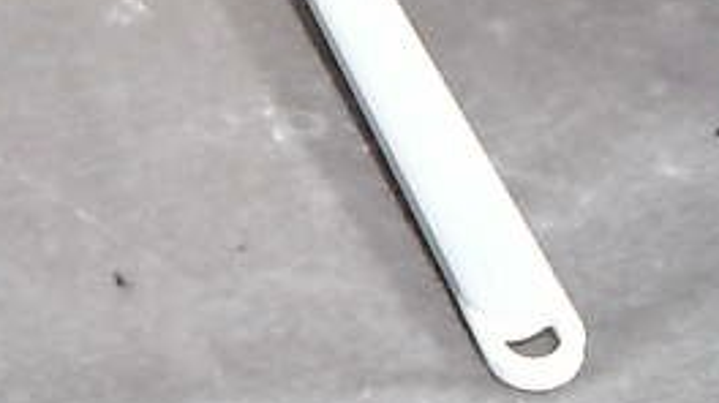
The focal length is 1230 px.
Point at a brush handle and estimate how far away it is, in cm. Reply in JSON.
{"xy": [513, 300], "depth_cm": 24.0}
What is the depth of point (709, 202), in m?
0.272
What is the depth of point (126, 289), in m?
0.263
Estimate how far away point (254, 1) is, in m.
0.343
